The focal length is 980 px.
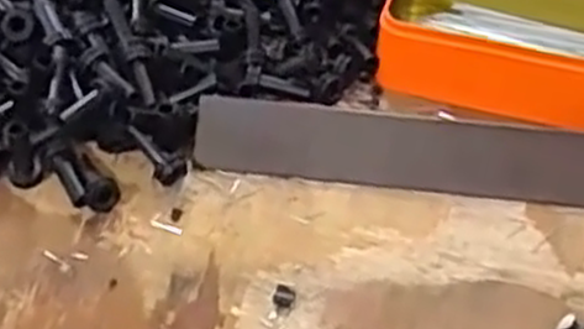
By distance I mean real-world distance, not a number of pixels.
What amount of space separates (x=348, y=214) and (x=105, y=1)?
7.36 inches

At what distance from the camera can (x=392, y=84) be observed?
1.857ft

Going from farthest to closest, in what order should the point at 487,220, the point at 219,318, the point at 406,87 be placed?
the point at 406,87, the point at 487,220, the point at 219,318

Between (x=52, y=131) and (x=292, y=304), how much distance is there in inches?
6.23

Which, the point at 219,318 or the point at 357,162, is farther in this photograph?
the point at 357,162

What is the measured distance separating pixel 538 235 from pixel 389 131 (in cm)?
9.1

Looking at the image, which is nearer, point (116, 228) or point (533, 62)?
point (116, 228)

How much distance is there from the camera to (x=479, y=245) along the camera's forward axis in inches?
19.49

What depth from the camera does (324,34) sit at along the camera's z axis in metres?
0.582

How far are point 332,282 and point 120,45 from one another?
17.7 centimetres

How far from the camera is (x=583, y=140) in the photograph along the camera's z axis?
519mm

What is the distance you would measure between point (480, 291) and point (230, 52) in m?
0.192

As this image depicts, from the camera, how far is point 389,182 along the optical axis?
20.53 inches

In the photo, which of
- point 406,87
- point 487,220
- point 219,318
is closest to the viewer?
point 219,318

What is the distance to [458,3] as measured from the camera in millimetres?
597

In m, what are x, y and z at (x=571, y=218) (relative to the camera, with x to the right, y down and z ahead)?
(0.140, 0.027, 0.508)

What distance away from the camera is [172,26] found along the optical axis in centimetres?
56.2

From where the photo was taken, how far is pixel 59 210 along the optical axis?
49.6 cm

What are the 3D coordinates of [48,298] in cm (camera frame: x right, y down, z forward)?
(-11.6, 6.4, 46.1)

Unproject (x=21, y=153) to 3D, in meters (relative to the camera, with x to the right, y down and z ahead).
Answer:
(-0.137, -0.005, 0.487)

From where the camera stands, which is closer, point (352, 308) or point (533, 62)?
point (352, 308)

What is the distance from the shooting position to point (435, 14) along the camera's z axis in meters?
0.602

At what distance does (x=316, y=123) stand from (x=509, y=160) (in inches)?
4.01
